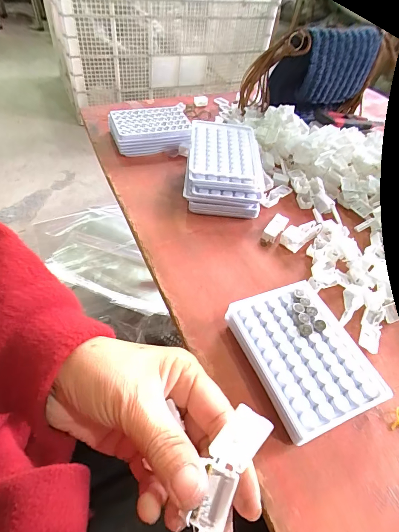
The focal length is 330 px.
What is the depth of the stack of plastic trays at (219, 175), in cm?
46.9
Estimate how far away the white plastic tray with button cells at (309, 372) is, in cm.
30.3
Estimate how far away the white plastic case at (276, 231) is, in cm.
43.1
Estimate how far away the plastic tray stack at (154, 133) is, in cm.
54.3
